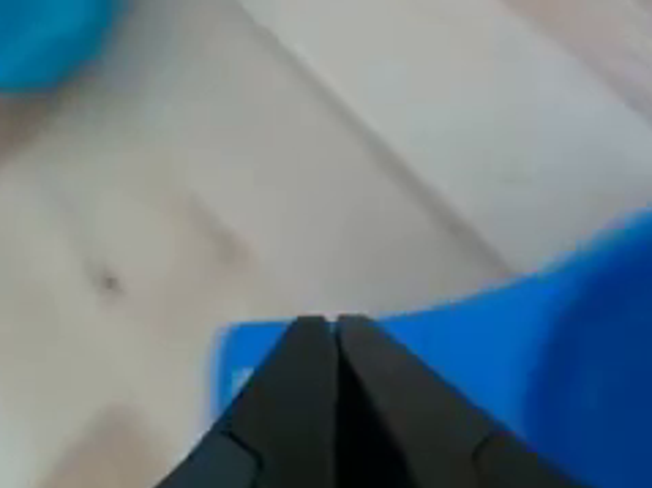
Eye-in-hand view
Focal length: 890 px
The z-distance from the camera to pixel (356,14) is 221 millimeters.
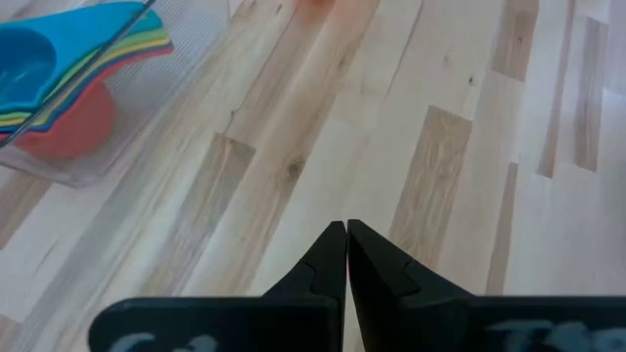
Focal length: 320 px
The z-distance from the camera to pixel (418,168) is 289 millimeters.
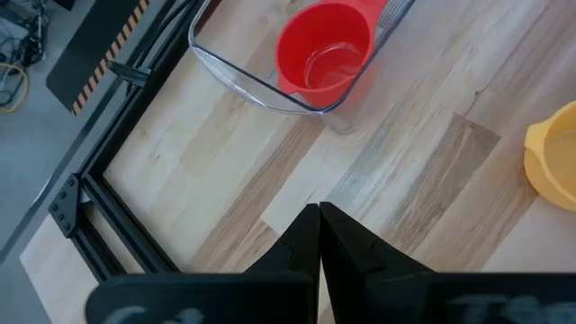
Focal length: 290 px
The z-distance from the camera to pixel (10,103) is 2224 millimeters.
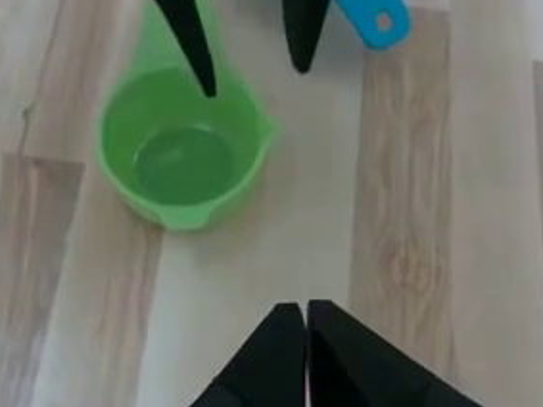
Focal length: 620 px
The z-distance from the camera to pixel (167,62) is 279 millimeters.
